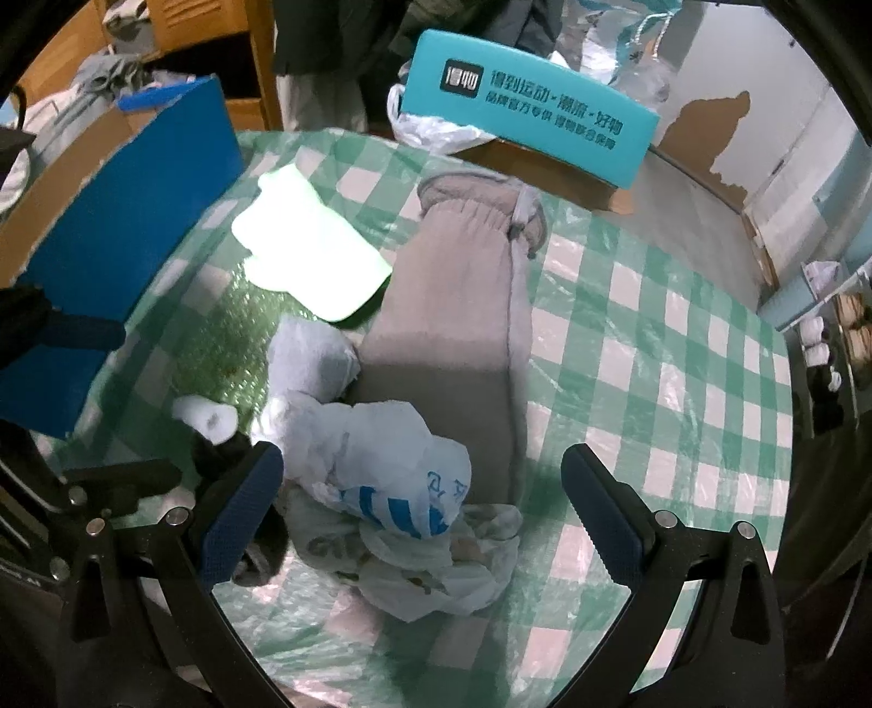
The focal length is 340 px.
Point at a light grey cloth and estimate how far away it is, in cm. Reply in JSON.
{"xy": [446, 345], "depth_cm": 17.1}
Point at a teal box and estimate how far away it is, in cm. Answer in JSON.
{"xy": [507, 92], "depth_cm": 32.7}
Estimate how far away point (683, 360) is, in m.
0.218
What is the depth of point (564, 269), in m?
0.237
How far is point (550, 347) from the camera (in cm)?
21.9
